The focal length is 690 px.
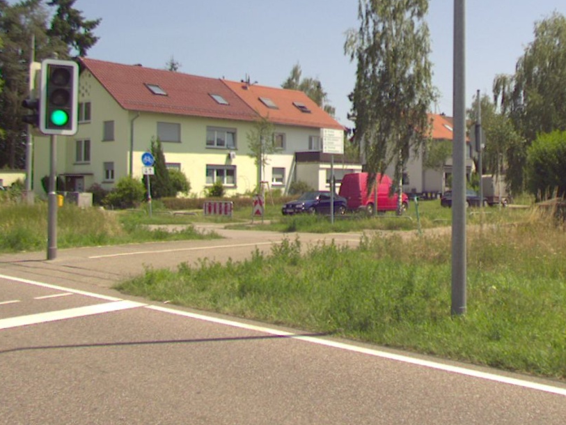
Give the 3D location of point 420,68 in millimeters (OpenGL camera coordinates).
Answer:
(5143, 5205, -25262)

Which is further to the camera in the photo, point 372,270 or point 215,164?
point 215,164

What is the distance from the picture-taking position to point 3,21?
229ft

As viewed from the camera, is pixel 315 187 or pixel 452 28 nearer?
pixel 452 28

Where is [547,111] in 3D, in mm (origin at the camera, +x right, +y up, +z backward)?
(14811, 5427, -37160)

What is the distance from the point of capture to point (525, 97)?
125 feet

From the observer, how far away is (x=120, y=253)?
15698mm

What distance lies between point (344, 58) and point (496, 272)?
18.3 metres

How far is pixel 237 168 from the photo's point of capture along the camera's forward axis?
2106 inches

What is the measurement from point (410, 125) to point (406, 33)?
11.2 ft

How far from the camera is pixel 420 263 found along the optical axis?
32.3 feet

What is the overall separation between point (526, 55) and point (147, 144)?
2527cm

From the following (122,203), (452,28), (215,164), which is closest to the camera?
(452,28)

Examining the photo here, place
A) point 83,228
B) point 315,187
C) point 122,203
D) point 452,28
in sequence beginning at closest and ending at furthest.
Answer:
point 452,28
point 83,228
point 122,203
point 315,187

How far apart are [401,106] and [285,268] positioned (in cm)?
1619

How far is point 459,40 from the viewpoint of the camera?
21.8ft

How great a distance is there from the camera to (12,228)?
18032 millimetres

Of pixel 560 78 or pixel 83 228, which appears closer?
pixel 83 228

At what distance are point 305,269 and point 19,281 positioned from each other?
175 inches

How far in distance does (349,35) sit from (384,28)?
1551 mm

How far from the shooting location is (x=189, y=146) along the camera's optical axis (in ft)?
165

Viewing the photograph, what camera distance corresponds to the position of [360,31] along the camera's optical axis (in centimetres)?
2642

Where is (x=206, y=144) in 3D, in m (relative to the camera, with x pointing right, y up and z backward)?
(-5.48, 4.87, -51.89)
